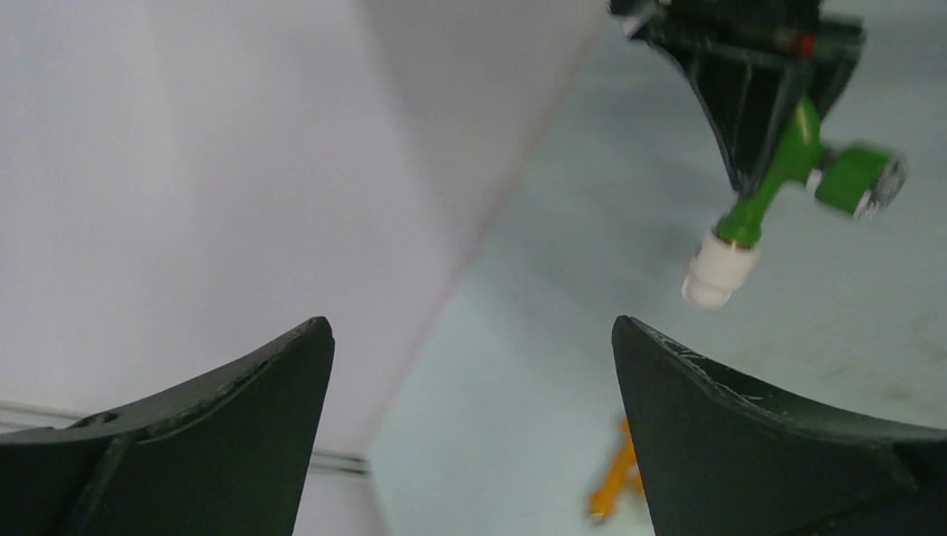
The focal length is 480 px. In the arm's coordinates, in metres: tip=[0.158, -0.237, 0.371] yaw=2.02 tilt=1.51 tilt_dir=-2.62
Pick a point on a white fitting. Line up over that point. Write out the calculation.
White fitting: at (721, 265)
Where the gripper would land: (869, 472)
Gap right in the image ≈ 0.006 m (as if seen from straight overhead; perspective puts the point's pixel left of the landing spot)
Gap up in the image ≈ 0.107 m
Image right, in the arm's axes = (cos(yaw), sin(yaw)) = (cos(2.02), sin(2.02)) = (-0.434, 0.901)
Image up, in the arm's axes = (-sin(yaw), cos(yaw)) = (-0.901, -0.434)
Move = gap right · image right + gap up · image up = 0.006 · (-0.434, 0.901) + 0.107 · (-0.901, -0.434) = (-0.099, -0.041) m
Goal = tip + move = (0.158, -0.237) + (-0.099, -0.041) = (0.059, -0.278) m
Distance to move = √((-0.099)² + (-0.041)²) = 0.107 m
Lined up to begin with (within 0.02 m)? 0.107 ≥ 0.02, so no
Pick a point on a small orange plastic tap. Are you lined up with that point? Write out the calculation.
Small orange plastic tap: at (622, 475)
Where the gripper would land: (869, 472)
Gap right in the image ≈ -0.205 m
Gap up in the image ≈ 0.030 m
Image right, in the arm's axes = (cos(yaw), sin(yaw)) = (cos(2.02), sin(2.02)) = (-0.434, 0.901)
Image up, in the arm's axes = (-sin(yaw), cos(yaw)) = (-0.901, -0.434)
Move = gap right · image right + gap up · image up = -0.205 · (-0.434, 0.901) + 0.030 · (-0.901, -0.434) = (0.062, -0.198) m
Goal = tip + move = (0.158, -0.237) + (0.062, -0.198) = (0.220, -0.435) m
Distance to move = √(0.062² + (-0.198)²) = 0.207 m
Lined up (within 0.02 m)? 0.207 ≥ 0.02, so no
